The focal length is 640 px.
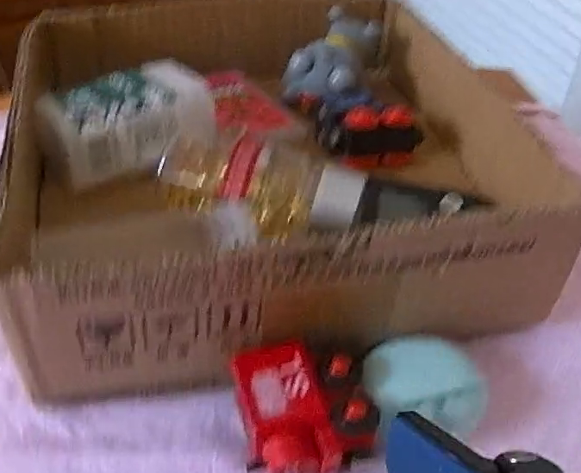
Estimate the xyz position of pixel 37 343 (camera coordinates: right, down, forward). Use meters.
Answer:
(-0.092, 0.039, 0.220)

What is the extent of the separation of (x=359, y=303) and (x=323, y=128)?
0.146 m

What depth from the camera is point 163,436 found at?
24.7 cm

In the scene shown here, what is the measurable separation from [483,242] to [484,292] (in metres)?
0.031

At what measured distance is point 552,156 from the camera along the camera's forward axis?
0.948 feet

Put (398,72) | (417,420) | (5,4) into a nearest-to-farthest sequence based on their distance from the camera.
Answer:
1. (417,420)
2. (398,72)
3. (5,4)

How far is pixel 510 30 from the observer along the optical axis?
851 millimetres

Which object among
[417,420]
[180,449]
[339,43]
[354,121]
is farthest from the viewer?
[339,43]

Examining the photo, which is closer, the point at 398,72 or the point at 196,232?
the point at 196,232

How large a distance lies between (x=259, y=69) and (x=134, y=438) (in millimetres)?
286

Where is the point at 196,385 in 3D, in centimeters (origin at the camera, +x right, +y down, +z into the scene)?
(-3.9, 6.2, 26.1)

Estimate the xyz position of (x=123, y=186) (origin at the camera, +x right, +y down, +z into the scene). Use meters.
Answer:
(-0.087, -0.027, 0.328)

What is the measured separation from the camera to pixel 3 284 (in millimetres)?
198

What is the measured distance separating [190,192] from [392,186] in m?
0.114

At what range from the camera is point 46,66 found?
1.229ft

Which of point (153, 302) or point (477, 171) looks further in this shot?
point (477, 171)

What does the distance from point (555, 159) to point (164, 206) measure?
0.195 meters

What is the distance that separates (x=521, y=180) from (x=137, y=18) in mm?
258

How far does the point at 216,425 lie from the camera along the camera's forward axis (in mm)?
254

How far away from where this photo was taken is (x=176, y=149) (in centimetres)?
30.6

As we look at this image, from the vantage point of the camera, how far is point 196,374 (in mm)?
256

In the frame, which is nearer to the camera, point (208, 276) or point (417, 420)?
point (417, 420)

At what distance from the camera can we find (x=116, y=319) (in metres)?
0.222
